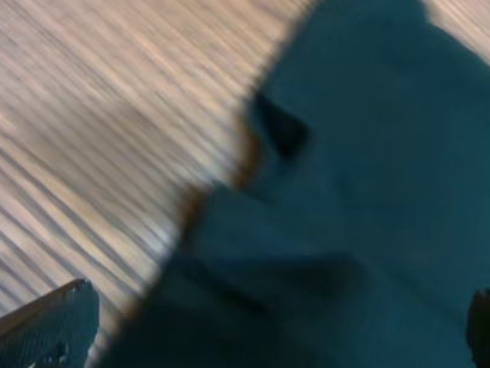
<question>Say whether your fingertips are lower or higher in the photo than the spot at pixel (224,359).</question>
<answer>Higher.</answer>
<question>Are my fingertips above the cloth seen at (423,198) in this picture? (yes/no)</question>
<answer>No.</answer>
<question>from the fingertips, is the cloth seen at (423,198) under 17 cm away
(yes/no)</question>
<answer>Yes.</answer>
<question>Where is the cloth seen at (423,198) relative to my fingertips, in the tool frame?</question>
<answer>Right by 6.8 cm / down by 2.6 cm / forward by 9.3 cm.</answer>
